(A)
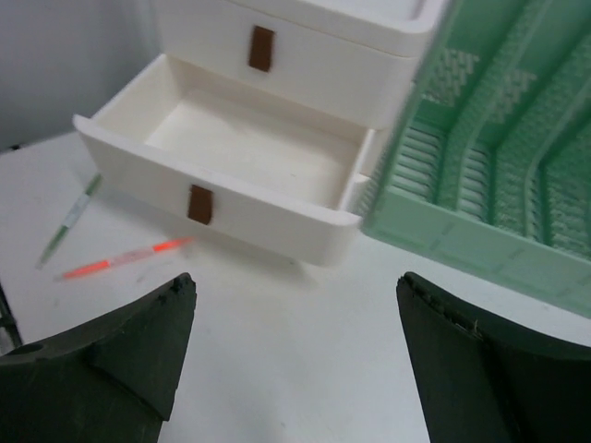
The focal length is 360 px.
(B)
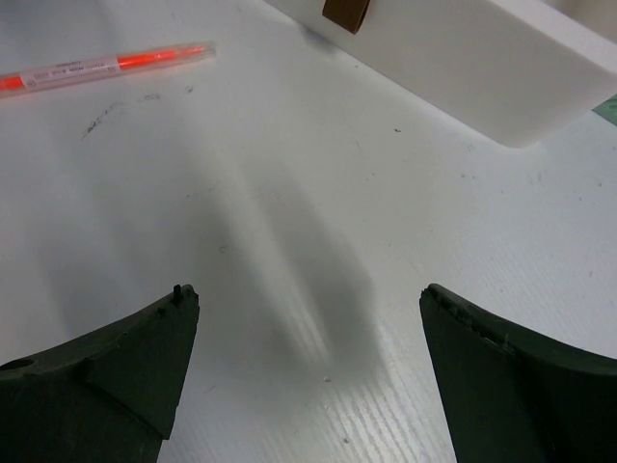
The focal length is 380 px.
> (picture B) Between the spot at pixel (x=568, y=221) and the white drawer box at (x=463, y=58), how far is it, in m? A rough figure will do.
approx. 0.12 meters
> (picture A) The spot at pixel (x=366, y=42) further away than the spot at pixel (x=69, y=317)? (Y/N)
N
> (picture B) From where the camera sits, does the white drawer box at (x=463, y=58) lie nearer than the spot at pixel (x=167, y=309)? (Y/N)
N
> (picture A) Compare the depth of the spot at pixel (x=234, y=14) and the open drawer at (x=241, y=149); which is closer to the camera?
the spot at pixel (x=234, y=14)
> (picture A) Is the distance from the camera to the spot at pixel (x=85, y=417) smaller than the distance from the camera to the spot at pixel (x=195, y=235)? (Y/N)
Y
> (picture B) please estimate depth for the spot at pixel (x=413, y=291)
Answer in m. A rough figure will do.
approx. 0.20 meters
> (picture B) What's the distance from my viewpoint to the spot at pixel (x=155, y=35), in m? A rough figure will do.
approx. 0.21 meters
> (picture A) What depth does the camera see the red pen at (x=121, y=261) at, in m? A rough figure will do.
approx. 0.40 meters
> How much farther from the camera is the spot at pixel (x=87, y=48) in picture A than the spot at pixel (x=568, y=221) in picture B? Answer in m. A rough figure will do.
0.31 meters
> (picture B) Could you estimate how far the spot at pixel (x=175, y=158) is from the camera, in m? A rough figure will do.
approx. 0.20 meters
